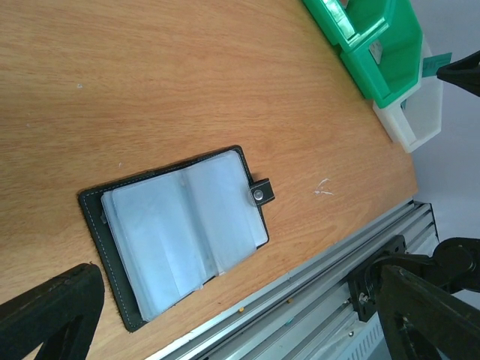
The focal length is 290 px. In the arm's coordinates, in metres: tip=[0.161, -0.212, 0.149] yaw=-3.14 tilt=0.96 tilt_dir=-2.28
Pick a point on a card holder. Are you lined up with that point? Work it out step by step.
Card holder: pixel (200, 184)
Spot straight below the gripper: (98, 259)
Offset right in the image ≈ 0.073 m
Offset up in the image ≈ 0.061 m
Image right, in the arm's axes = (cos(yaw), sin(yaw)) = (cos(-3.14), sin(-3.14)) = (-1.000, -0.002)
Image up, in the arm's axes = (-sin(yaw), cos(yaw)) = (0.002, -1.000)
Move = offset right × image right + offset up × image up = 0.073 × (-1.000, -0.002) + 0.061 × (0.002, -1.000) = (-0.073, -0.061) m
Goal = tip + move = (0.161, -0.212) + (-0.073, -0.061) = (0.088, -0.273) m
Distance to move = √((-0.073)² + (-0.061)²) = 0.095 m
Lined up (within 0.02 m)? 0.095 ≥ 0.02, so no
